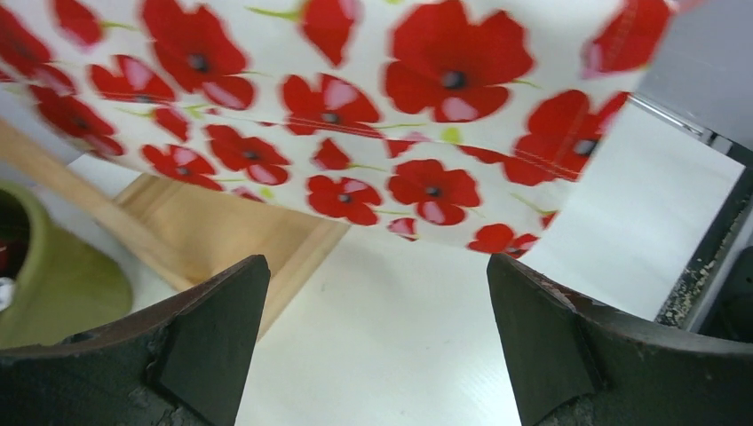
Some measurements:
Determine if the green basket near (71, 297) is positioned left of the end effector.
Yes.
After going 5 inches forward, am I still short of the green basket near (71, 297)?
No.
